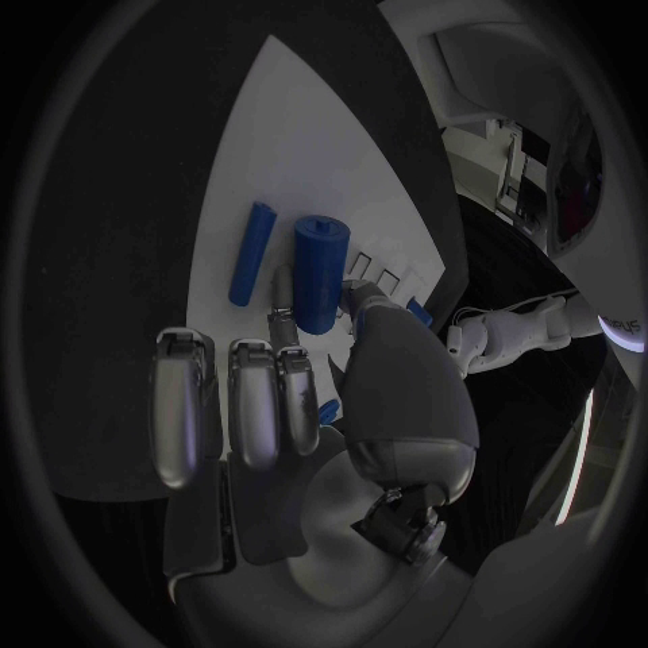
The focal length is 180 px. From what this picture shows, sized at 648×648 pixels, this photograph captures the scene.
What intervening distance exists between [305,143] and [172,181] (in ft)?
0.253

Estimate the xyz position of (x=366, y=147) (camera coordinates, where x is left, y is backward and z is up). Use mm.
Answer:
(-36, -110, 105)

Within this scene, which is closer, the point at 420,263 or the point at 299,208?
the point at 299,208

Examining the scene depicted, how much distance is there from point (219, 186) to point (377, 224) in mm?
133

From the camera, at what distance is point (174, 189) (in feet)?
0.218

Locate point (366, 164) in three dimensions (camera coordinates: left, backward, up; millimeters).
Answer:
(-37, -117, 98)

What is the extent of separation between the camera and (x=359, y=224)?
14.6cm

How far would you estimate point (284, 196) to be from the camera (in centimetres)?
10.2

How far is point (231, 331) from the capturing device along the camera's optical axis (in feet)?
0.434

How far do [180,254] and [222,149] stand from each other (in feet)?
0.172

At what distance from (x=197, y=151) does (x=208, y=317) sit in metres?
0.085

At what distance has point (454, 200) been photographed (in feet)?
0.705

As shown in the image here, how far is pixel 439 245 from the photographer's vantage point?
25.5 cm

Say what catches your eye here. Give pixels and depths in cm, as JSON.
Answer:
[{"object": "thinner blue peg", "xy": [251, 251], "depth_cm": 9.5}, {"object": "thick blue cylinder", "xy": [319, 270], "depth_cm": 10.6}]

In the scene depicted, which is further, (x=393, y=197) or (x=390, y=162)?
(x=393, y=197)

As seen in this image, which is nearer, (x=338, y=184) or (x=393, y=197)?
(x=338, y=184)

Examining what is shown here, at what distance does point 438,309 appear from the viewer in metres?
0.456

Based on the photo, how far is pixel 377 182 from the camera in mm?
132
